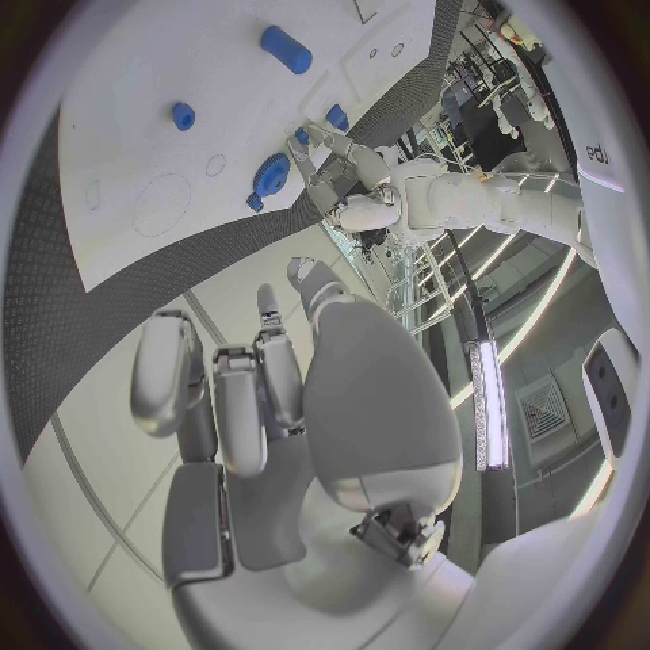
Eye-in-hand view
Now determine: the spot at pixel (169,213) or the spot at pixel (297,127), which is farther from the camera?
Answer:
The spot at pixel (297,127)
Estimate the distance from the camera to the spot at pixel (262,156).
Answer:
18.8cm
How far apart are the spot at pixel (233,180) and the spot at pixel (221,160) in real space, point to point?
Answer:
4.2cm
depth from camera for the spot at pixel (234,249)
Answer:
35.7cm
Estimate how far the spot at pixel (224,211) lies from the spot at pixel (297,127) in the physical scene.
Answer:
13.7cm
